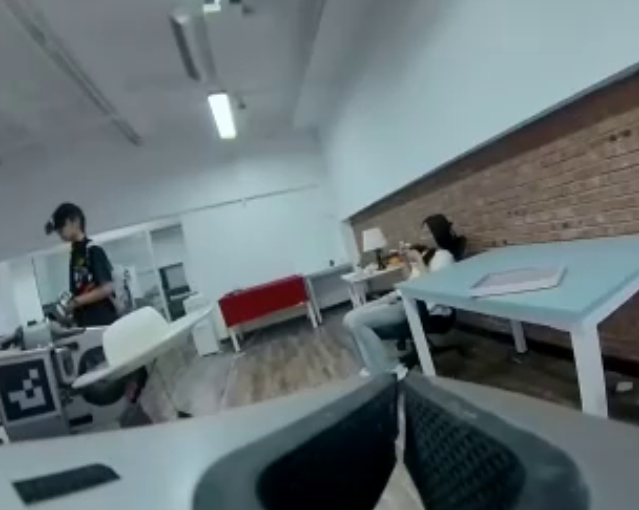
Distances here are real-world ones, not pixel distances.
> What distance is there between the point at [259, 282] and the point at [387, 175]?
Best guess: 2.72 meters.
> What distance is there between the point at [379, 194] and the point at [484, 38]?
Best guess: 2.02 meters.
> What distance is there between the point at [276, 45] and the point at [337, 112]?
Best guess: 1.25 meters.
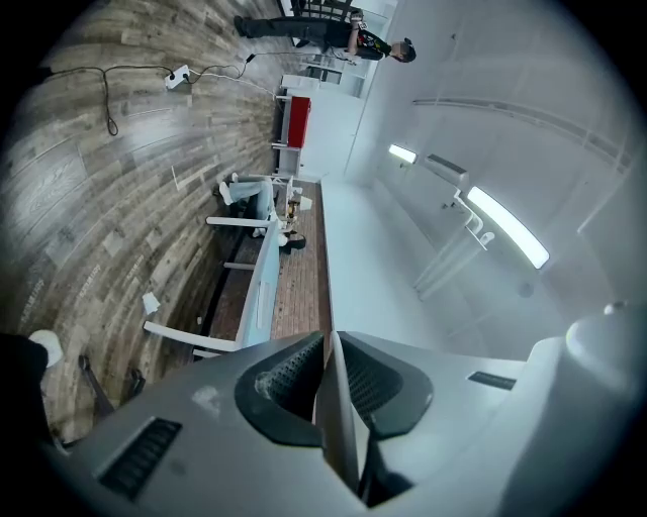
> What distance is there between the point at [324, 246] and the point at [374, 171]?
Best guess: 3.18 meters.
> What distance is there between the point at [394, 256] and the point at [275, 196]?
Best guess: 2.10 meters.
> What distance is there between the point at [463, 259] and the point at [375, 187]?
Best guess: 3.46 meters.
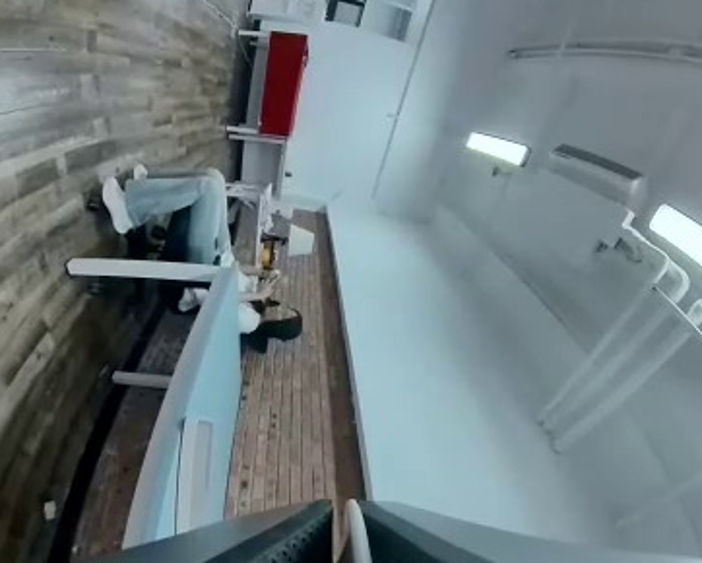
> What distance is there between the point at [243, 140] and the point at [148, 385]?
Best guess: 3.42 meters.
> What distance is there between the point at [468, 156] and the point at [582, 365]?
Best guess: 3.27 meters.
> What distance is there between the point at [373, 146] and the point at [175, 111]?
Best guess: 2.71 meters.
